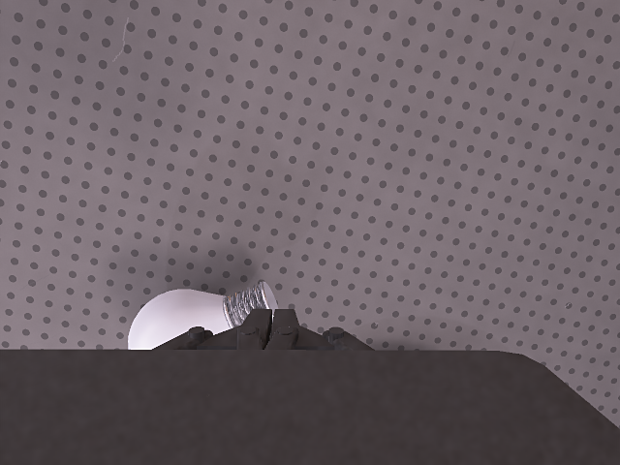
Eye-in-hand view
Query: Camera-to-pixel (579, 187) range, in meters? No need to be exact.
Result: Approx. 0.24 metres
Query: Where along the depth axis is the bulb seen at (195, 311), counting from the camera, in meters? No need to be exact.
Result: Approx. 0.20 metres
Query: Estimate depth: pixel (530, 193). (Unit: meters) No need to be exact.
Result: Approx. 0.24 metres
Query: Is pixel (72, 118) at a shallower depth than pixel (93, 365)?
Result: No
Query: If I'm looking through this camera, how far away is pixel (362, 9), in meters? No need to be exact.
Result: Approx. 0.21 metres
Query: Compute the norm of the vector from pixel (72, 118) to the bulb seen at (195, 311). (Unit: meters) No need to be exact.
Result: Approx. 0.14 metres
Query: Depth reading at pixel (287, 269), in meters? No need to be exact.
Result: Approx. 0.25 metres
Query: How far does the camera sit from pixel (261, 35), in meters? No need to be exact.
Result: Approx. 0.21 metres
